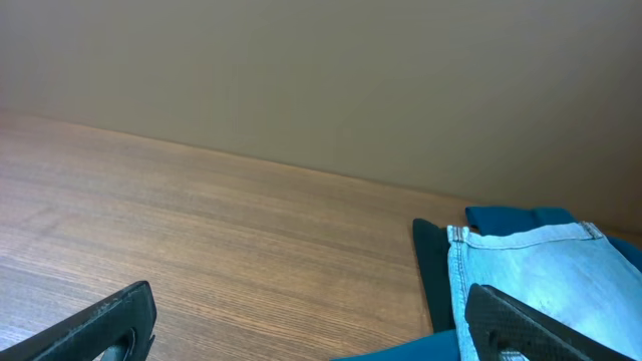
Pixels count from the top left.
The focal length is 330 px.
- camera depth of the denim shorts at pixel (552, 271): 395mm
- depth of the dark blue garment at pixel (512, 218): 509mm
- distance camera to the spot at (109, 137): 650mm
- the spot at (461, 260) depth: 411mm
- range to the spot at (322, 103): 578mm
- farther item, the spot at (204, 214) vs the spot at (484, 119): the spot at (484, 119)
